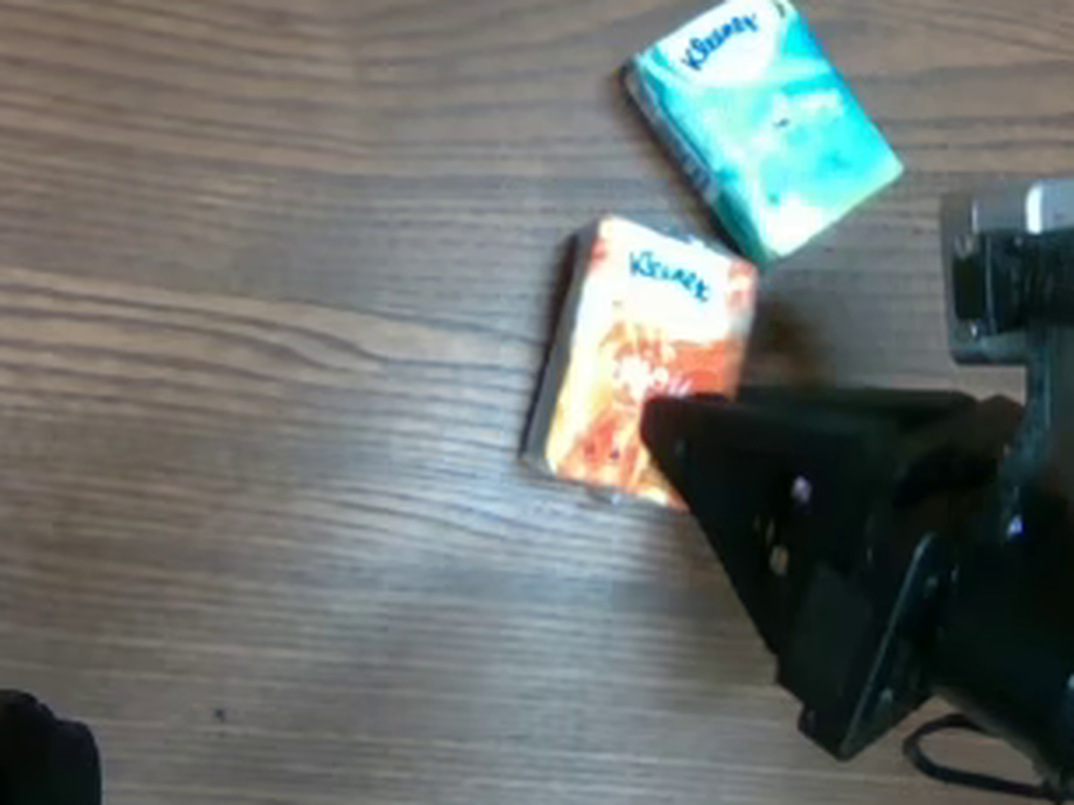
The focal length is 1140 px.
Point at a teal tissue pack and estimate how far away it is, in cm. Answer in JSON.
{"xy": [739, 92], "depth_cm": 33.7}
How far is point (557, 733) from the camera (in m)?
0.330
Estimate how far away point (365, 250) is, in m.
0.335
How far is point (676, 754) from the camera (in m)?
0.337
